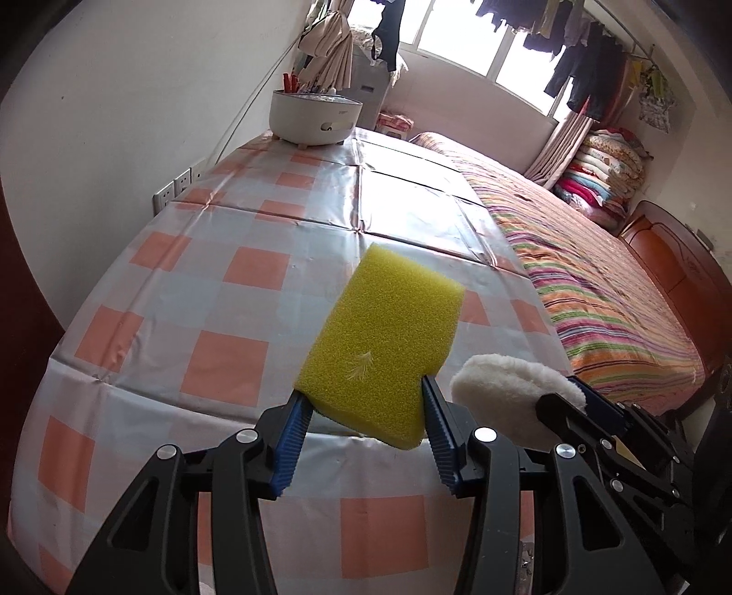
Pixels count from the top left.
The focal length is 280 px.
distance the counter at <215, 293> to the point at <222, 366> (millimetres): 73
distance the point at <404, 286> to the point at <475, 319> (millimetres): 190
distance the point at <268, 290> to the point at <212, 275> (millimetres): 58
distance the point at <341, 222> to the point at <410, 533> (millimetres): 338
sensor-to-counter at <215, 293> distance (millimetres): 219
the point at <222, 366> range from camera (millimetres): 179
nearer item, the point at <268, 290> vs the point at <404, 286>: point at <404, 286>
